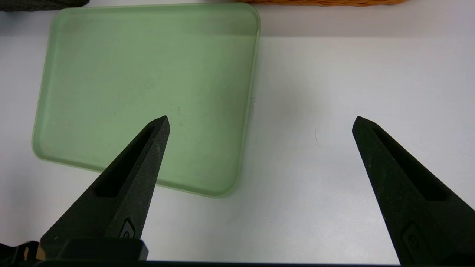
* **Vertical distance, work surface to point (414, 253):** 226 millimetres
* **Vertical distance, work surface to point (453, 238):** 239 millimetres
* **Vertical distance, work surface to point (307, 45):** 0 millimetres
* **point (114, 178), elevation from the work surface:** 247 millimetres
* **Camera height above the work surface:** 314 millimetres
